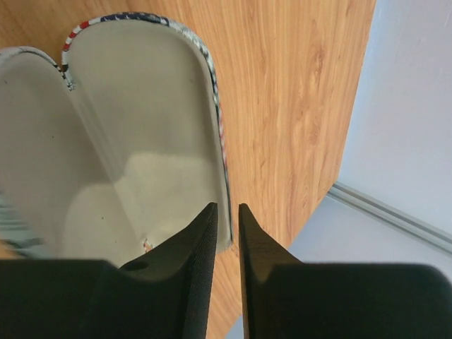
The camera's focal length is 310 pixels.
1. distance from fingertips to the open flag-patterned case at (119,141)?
~5.9 cm.
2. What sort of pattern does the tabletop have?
wood grain
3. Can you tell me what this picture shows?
A black gripper is over an open case with a pale lining and a patterned rim, lying on a wooden-looking table.
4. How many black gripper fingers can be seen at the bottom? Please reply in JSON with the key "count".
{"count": 2}
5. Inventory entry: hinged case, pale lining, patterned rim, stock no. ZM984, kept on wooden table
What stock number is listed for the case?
ZM984
